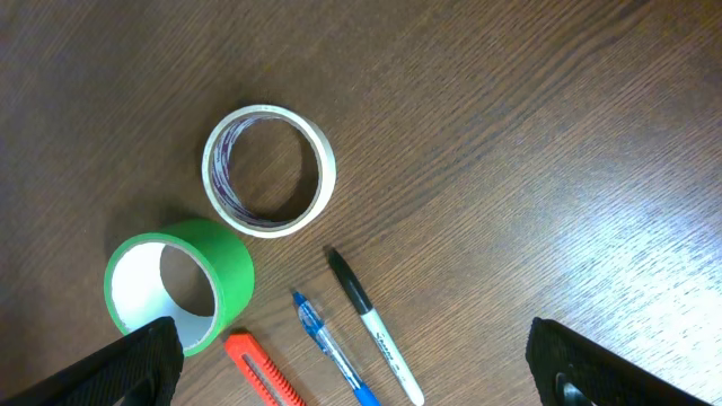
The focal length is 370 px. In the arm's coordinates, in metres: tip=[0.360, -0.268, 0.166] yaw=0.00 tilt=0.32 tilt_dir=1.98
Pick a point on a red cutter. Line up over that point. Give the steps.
Red cutter: at (252, 360)
Where the gripper would land: (390, 218)
Error right in the picture ≈ -0.107 m
Error up in the picture ≈ -0.119 m
Picture right, in the arm's axes = (cos(yaw), sin(yaw)) = (cos(0.00), sin(0.00)) = (1.000, 0.000)
Picture up, in the arm's axes = (-sin(yaw), cos(yaw)) = (0.000, 1.000)
Move = error right * picture right + error up * picture up = -0.107 * (1.000, 0.000) + (-0.119) * (0.000, 1.000) = (-0.107, -0.119) m
Target = tip + move = (0.360, -0.268) + (-0.107, -0.119) = (0.253, -0.387) m
Length of the move = sqrt((-0.107)^2 + (-0.119)^2) = 0.160 m
Lined up already (within 0.02 m)? 0.160 >= 0.02, so no
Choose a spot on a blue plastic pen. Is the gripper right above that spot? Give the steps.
Blue plastic pen: at (311, 321)
Where the gripper would land: (390, 218)
Error right in the picture ≈ -0.057 m
Error up in the picture ≈ -0.081 m
Picture right, in the arm's axes = (cos(yaw), sin(yaw)) = (cos(0.00), sin(0.00)) = (1.000, 0.000)
Picture up, in the arm's axes = (-sin(yaw), cos(yaw)) = (0.000, 1.000)
Move = error right * picture right + error up * picture up = -0.057 * (1.000, 0.000) + (-0.081) * (0.000, 1.000) = (-0.057, -0.081) m
Target = tip + move = (0.360, -0.268) + (-0.057, -0.081) = (0.303, -0.349) m
Length of the move = sqrt((-0.057)^2 + (-0.081)^2) = 0.099 m
Lined up (within 0.02 m)? 0.099 >= 0.02, so no
